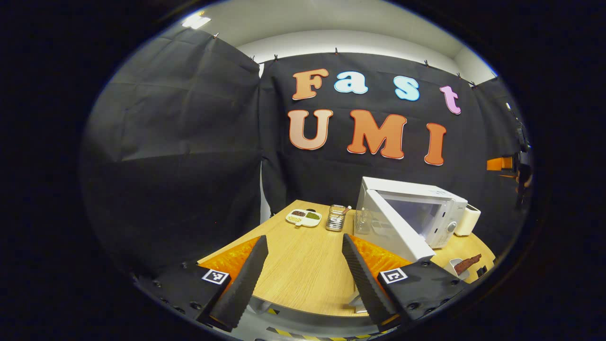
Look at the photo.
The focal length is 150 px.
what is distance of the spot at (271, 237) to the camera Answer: 52.3cm
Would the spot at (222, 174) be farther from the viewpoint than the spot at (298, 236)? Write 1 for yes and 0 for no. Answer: 1
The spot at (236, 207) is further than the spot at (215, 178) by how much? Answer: 18.4cm
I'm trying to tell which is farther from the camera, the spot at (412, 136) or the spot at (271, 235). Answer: the spot at (412, 136)
